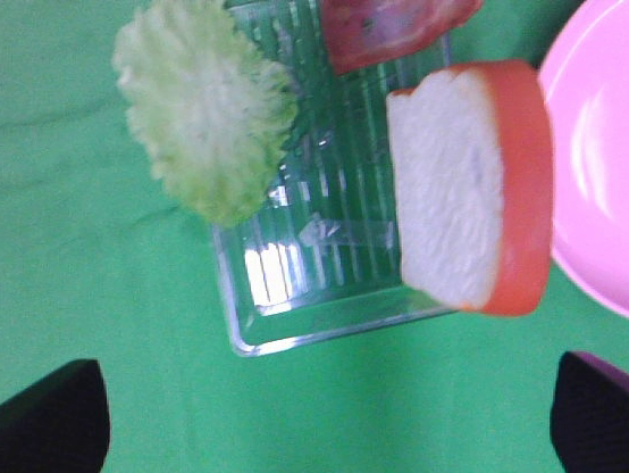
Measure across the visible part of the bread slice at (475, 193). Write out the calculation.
Real span: about 9.4 cm
Endpoints: (463, 65), (486, 312)
Apparent span = sqrt((486 - 463)^2 + (312 - 65)^2) = 248 px
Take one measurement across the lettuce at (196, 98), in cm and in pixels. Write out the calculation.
Real span: about 11.1 cm
Endpoints: (127, 25), (272, 178)
Apparent span = sqrt((272 - 127)^2 + (178 - 25)^2) = 211 px
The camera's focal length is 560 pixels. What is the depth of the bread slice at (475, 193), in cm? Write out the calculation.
Distance from the camera = focal length * real span / apparent span = 560 * 9.4 / 248 = 21.2 cm
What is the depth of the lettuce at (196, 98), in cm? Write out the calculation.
Distance from the camera = focal length * real span / apparent span = 560 * 11.1 / 211 = 29.5 cm
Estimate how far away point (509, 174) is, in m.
0.190
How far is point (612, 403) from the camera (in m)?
0.100
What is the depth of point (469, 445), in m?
0.353
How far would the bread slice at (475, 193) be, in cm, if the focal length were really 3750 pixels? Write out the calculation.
Distance from the camera = focal length * real span / apparent span = 3750 * 9.4 / 248 = 142.1 cm
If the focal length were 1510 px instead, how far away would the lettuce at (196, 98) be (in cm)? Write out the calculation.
Distance from the camera = focal length * real span / apparent span = 1510 * 11.1 / 211 = 79.4 cm
